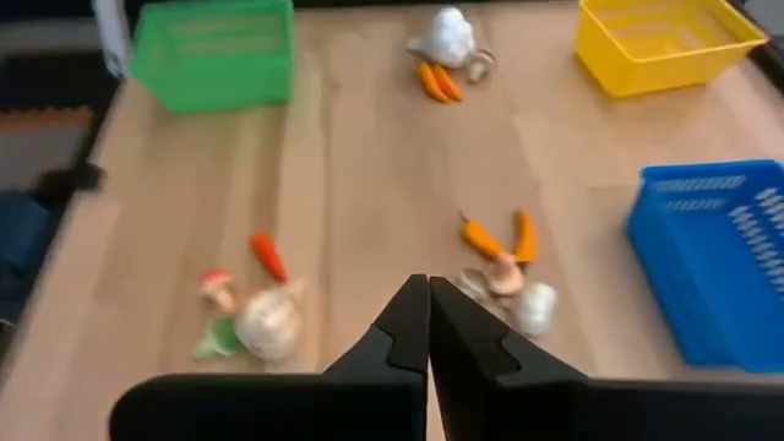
Nudging the whitish bulb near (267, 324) sideways with fingers on its right side in the camera's view: away from the gripper or toward the gripper?
Answer: Away from the gripper.
Does hugging the right side of the frame give less or more clearance from the whitish bulb than hugging the left side?
Answer: More.
